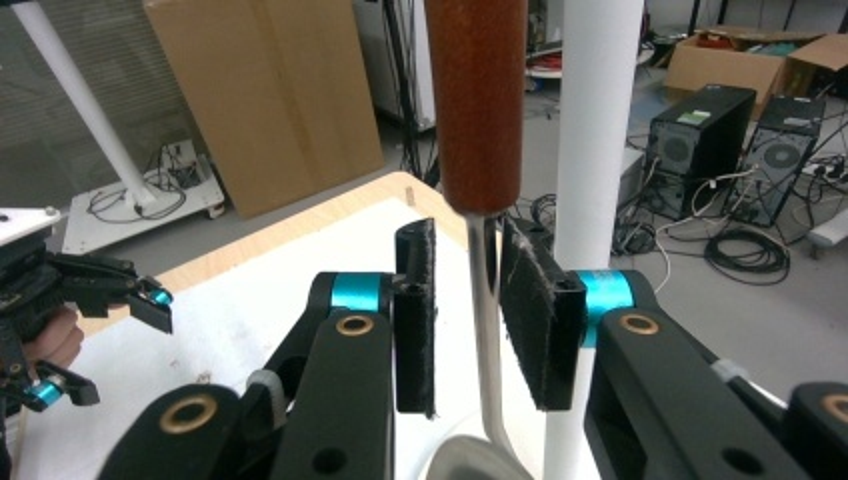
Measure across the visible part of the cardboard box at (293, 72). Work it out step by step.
Physical size ≈ 72.2 cm
Edges: (193, 111), (359, 47)
Size in pixels = √((359 - 193)² + (111 - 47)²) = 178 px
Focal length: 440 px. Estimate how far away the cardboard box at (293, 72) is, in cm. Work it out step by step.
Depth = focal length × physical size / size in pixels = 440 × 72.2 / 178 = 178.5 cm
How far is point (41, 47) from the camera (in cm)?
158.7
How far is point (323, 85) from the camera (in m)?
1.859
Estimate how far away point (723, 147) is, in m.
1.482
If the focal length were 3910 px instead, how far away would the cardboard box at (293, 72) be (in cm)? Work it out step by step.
Depth = focal length × physical size / size in pixels = 3910 × 72.2 / 178 = 1586.0 cm
